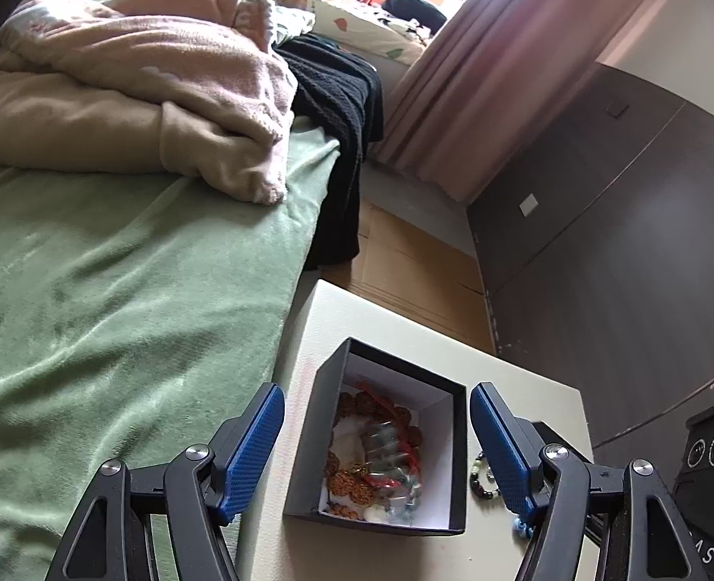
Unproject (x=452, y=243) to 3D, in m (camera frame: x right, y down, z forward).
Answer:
(0.431, -0.214, 1.413)

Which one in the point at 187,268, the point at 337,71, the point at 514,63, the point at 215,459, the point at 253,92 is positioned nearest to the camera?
the point at 215,459

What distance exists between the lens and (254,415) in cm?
9.0

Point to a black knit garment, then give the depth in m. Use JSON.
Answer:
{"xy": [341, 109], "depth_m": 0.535}

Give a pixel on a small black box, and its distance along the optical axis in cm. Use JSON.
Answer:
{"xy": [315, 441], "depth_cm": 17.3}

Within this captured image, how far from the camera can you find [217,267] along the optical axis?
260 mm

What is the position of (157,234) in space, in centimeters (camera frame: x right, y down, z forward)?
(-17.6, -5.0, 24.4)

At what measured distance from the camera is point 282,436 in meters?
0.200

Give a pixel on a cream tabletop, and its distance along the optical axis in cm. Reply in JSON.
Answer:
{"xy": [520, 387], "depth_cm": 34.7}

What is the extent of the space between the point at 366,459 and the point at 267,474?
6.9 centimetres

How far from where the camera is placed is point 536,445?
72 mm

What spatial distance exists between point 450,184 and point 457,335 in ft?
2.852

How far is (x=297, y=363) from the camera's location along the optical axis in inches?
9.50

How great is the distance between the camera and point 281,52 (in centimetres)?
71.4

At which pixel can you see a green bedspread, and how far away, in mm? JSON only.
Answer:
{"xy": [109, 304], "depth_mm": 189}

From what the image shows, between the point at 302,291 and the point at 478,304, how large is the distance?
0.720m

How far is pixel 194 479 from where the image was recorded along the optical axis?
62 millimetres

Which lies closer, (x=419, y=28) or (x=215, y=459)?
(x=215, y=459)

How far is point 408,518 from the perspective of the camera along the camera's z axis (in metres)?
0.196

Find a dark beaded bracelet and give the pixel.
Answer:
(480, 478)

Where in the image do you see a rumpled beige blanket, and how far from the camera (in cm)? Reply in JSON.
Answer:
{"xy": [161, 92], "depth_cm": 24.4}

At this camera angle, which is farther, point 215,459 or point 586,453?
point 586,453

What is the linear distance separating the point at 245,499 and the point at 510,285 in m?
1.249
